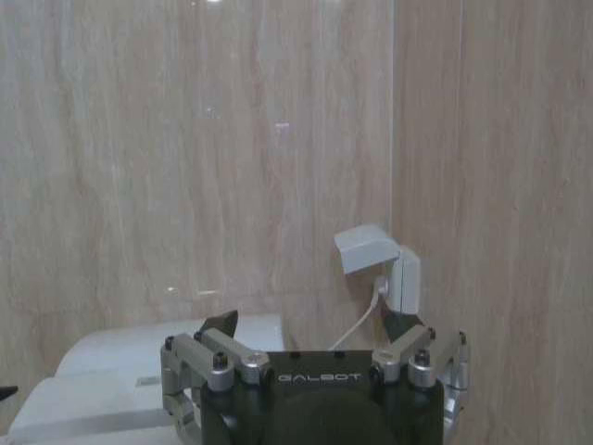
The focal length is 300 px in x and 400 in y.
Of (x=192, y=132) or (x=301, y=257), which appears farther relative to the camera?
(x=301, y=257)

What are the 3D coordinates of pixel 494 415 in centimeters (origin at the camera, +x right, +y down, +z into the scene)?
(25.9, 18.5, 39.5)

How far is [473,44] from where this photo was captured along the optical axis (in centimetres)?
41.4

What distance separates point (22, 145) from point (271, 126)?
529 millimetres

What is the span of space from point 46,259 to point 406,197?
801mm

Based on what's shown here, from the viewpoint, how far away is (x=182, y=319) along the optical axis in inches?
28.01

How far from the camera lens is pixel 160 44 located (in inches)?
24.53

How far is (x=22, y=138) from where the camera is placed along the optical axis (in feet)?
2.070

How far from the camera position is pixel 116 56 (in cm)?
62.1

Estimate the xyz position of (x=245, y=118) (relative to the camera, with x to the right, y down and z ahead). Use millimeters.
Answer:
(-119, -184, 656)

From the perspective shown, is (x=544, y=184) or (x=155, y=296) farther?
(x=155, y=296)

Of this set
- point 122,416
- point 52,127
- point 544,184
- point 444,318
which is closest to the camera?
point 544,184

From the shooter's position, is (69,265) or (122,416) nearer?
(122,416)

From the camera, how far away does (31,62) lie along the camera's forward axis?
0.615 meters

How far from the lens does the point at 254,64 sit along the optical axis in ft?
2.108

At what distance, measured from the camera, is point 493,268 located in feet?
1.270

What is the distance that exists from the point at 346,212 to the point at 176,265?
40.7 cm

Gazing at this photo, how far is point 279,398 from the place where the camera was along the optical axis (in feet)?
0.430

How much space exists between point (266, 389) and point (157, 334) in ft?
1.783

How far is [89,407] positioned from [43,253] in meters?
0.387

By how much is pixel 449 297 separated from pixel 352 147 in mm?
323

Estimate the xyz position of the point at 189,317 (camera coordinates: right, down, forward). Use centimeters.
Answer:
(-26.2, 15.6, 71.3)

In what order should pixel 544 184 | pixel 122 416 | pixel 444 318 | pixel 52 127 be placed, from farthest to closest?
pixel 52 127, pixel 444 318, pixel 122 416, pixel 544 184
